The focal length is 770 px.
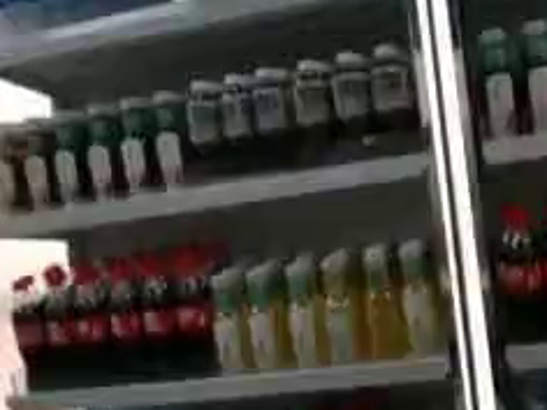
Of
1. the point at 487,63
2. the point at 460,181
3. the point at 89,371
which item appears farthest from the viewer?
the point at 89,371

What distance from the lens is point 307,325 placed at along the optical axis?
139.7 centimetres

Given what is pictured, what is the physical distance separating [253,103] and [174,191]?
8.73 inches

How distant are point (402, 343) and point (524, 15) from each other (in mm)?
728

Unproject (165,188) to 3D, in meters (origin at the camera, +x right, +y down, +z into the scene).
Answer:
(-0.207, -0.028, 1.526)

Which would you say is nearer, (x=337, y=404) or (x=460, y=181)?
(x=460, y=181)

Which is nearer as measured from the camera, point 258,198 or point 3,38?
point 258,198

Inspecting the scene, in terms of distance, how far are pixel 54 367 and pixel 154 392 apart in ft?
0.854

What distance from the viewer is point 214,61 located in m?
1.693

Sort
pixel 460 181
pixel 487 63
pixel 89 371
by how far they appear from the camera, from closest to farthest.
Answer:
pixel 460 181 < pixel 487 63 < pixel 89 371

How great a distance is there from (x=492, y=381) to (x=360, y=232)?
22.65 inches

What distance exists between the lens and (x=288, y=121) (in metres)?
1.460

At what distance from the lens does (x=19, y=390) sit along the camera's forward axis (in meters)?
1.567

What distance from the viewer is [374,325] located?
1.369 meters

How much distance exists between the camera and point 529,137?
128.3 cm

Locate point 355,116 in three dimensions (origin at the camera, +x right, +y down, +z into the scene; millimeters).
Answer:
(152, -158, 1421)

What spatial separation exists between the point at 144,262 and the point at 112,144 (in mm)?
243

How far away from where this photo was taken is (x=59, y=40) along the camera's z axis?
5.087ft

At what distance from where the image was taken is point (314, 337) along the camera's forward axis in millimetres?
1394

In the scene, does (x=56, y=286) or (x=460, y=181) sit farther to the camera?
(x=56, y=286)

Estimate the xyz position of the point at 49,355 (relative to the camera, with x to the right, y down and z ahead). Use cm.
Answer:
(-45.4, 30.8, 157.1)

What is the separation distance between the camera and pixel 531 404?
138.3 cm

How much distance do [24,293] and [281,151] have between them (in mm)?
604
